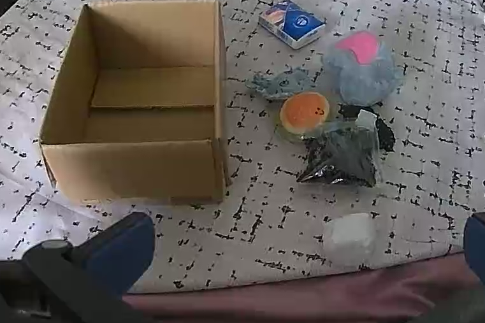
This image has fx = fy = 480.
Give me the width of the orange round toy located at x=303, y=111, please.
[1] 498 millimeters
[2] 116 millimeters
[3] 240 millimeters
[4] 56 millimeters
[4] 56 millimeters

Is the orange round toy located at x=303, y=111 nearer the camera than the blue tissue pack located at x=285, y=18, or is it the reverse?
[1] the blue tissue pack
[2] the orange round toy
[2] the orange round toy

